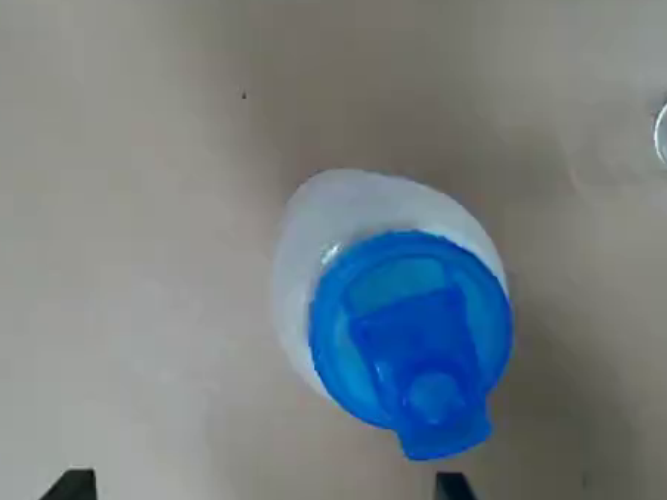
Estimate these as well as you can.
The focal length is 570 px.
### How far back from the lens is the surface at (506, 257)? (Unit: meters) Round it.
0.42

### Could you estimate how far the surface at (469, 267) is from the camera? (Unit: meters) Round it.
0.18

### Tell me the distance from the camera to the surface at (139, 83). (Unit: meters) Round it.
0.39

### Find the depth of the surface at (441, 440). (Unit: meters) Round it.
0.17

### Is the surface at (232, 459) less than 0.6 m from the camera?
yep

